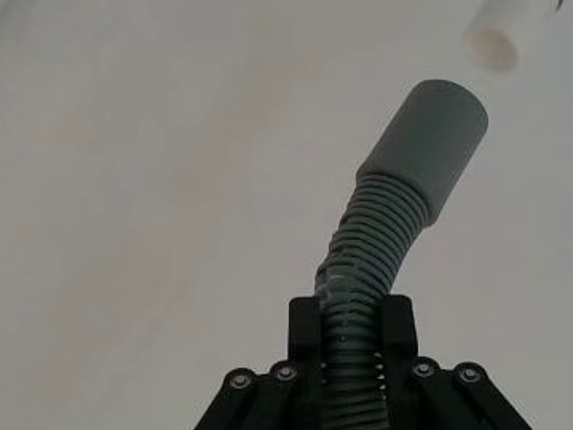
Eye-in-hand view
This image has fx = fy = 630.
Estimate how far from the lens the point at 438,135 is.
18.0 centimeters
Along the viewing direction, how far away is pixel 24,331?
36.8 centimeters
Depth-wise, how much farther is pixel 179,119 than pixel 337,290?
24.1 centimeters
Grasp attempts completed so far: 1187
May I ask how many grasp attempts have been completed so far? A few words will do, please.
1187 grasp attempts
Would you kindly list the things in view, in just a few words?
Grey ribbed hose, white tube, black gripper
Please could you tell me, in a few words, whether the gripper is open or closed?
Closed around a hose
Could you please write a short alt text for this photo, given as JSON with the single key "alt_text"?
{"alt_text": "A black gripper holds a grey corrugated hose with a smooth end, near a white tube against a pale background."}
